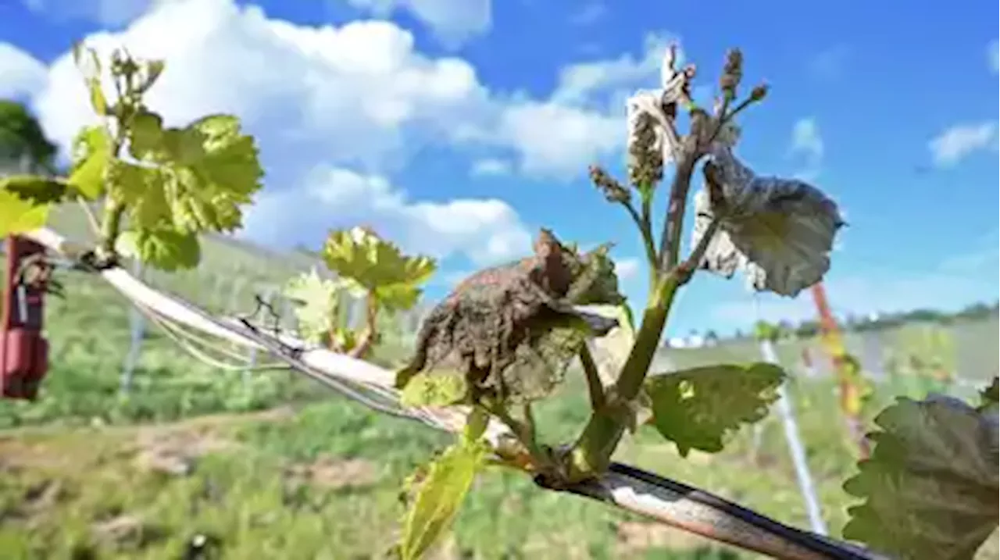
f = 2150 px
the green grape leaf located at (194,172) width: 5 centimetres
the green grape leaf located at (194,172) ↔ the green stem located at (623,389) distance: 35 centimetres
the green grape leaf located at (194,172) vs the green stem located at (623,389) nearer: the green stem
